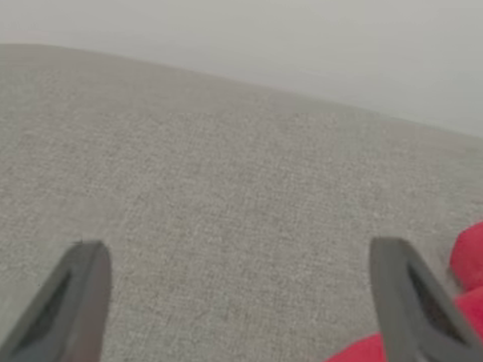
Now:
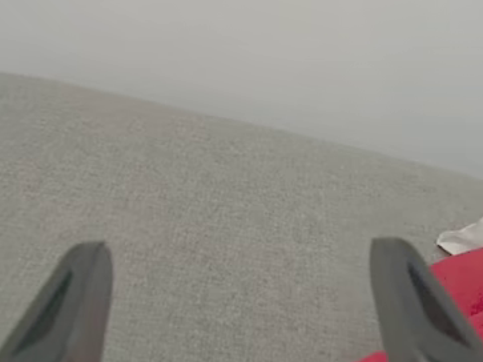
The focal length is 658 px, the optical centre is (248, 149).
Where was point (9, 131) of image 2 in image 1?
[86, 101]
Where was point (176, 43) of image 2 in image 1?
[238, 21]
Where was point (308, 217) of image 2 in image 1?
[373, 185]
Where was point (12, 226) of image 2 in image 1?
[94, 188]
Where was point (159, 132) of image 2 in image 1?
[226, 104]
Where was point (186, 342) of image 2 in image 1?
[261, 296]
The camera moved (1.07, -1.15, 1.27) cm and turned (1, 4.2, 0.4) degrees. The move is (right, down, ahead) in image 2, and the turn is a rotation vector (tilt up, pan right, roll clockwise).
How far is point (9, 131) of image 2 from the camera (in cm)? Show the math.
Match in image 1: (86, 101)
Lens distortion: small
Corrected for the turn = (86, 101) rotated by (-1, -4.2, -0.4) degrees = (34, 113)
Shift in x = 34 − 9 = 25 px
Pixels from centre = 34 − 248 = -214 px
Depth = (focal length × move right − pixels from centre × move ahead) ÷ shift = (658 × 1.07 − (-214) × 1.27) ÷ 25 = (704.06 − (-271.78)) ÷ 25 = 975.84 ÷ 25 = 39.0 cm
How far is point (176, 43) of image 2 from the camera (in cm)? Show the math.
Match in image 1: (238, 21)
Lens distortion: small
Corrected for the turn = (238, 21) rotated by (-1, -4.2, -0.4) degrees = (189, 33)
Shift in x = 189 − 176 = 13 px
Pixels from centre = 189 − 248 = -59 px
Depth = (focal length × move right − pixels from centre × move ahead) ÷ shift = (658 × 1.07 − (-59) × 1.27) ÷ 13 = (704.06 − (-74.93)) ÷ 13 = 778.99 ÷ 13 = 59.9 cm
